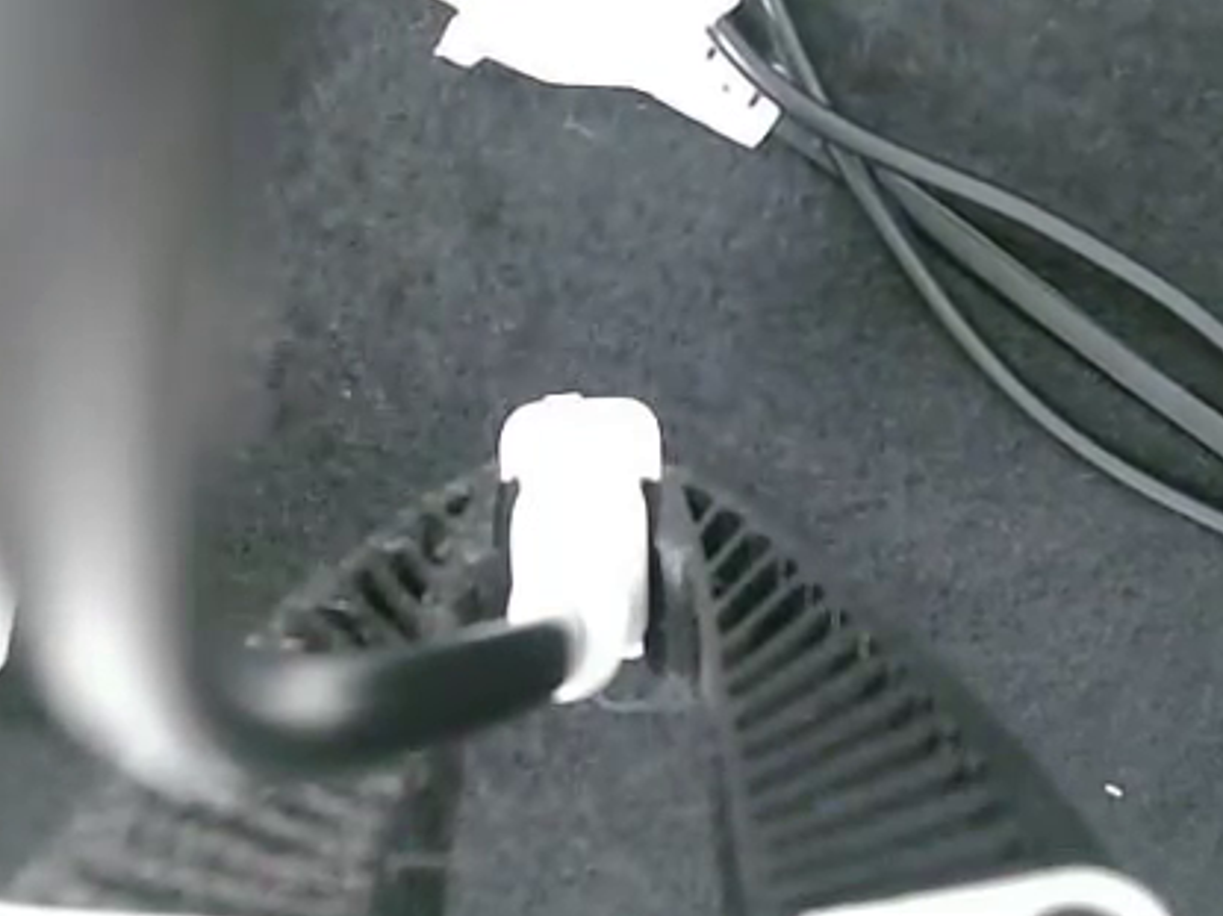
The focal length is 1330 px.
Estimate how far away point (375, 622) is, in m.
0.105
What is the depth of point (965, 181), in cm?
15.5
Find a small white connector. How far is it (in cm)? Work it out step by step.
Position in the image: (582, 458)
Edge pixels: (511, 549), (649, 549)
Apparent size = 649 - 511 = 138 px
True size ≈ 1.3 cm
Distance = focal length * true size / apparent size = 1330 * 1.3 / 138 = 12.5 cm
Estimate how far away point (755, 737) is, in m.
0.093
